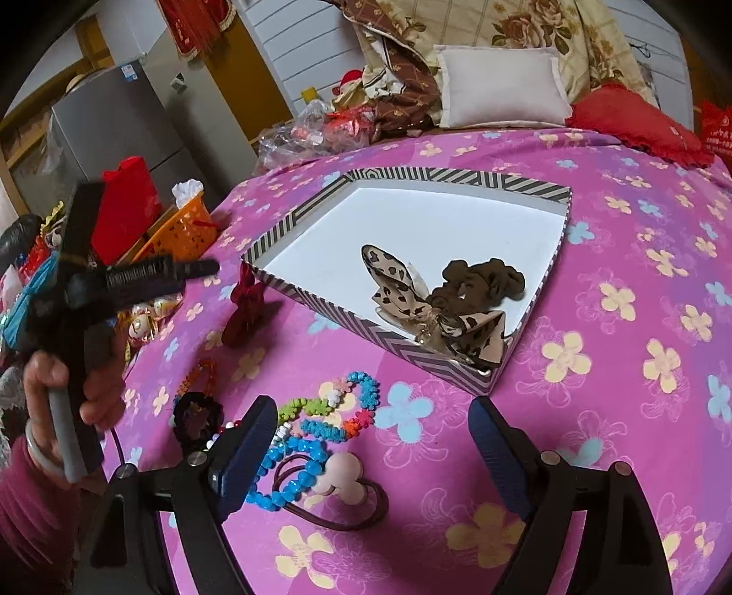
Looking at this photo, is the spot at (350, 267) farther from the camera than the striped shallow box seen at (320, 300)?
Yes.
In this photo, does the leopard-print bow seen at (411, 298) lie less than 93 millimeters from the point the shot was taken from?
No.
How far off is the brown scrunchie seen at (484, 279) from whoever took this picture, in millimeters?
176 millimeters.
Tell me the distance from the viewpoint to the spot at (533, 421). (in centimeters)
13.8 centimeters.
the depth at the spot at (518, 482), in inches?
2.6 inches.
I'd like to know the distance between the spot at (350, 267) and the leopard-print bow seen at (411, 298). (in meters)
0.114 meters.
